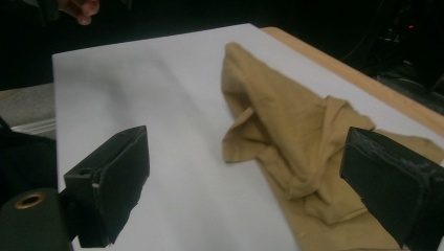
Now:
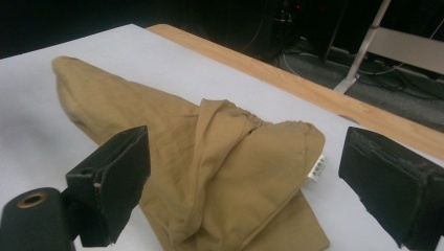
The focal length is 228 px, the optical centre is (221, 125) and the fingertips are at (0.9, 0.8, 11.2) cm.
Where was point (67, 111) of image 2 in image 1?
[226, 83]
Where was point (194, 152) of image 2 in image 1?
[322, 133]
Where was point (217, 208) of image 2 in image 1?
[329, 182]
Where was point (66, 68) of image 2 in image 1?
[236, 51]
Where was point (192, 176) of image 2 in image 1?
[318, 150]
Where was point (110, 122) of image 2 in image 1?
[267, 95]
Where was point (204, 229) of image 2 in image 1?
[318, 194]
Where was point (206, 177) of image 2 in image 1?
[329, 154]
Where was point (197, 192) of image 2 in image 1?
[321, 163]
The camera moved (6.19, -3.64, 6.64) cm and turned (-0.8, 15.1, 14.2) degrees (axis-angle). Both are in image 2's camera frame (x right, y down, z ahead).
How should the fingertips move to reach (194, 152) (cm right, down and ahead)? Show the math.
Match in image 1: (322, 133)
Lens distortion: small
Corrected for the turn = (322, 133) rotated by (0.8, -15.1, -14.2) degrees = (255, 113)
Parallax in x = 255 - 194 = 61 px
Pixels from centre = 255 - 221 = 34 px
Depth = (focal length × move right - pixels from centre × move ahead) / parallax = (228 × 6.19 - 34 × 6.64) / 61 = (1411.32 - 225.76) / 61 = 1185.56 / 61 = 19.4 cm
Right of the camera = (x - centre x) × depth / focal length = (194 - 221) × 19.4 / 228 = -2.3 cm
Down from the camera = (y - centre y) × depth / focal length = (152 - 125) × 19.4 / 228 = 2.3 cm
Offset = (right, down, depth) - fingertips = (-2.3, 2.3, 19.4) - (0.9, 0.8, 11.2) = (-3.2, 1.5, 8.2) cm
If I closed now, would that point be between the fingertips? no
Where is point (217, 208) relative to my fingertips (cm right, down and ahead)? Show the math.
Match in image 1: (329, 182)
Lens distortion: small
Corrected for the turn = (329, 182) rotated by (0.8, -15.1, -14.2) degrees = (272, 155)
Parallax in x = 272 - 217 = 55 px
Pixels from centre = 272 - 221 = 51 px
Depth = (focal length × move right - pixels from centre × move ahead) / parallax = (228 × 6.19 - 51 × 6.64) / 55 = (1411.32 - 338.64) / 55 = 1072.68 / 55 = 19.5 cm
Right of the camera = (x - centre x) × depth / focal length = (217 - 221) × 19.5 / 228 = -0.3 cm
Down from the camera = (y - centre y) × depth / focal length = (208 - 125) × 19.5 / 228 = 7.1 cm
Offset = (right, down, depth) - fingertips = (-0.3, 7.1, 19.5) - (0.9, 0.8, 11.2) = (-1.2, 6.3, 8.3) cm
If I closed now, would that point be between the fingertips? no
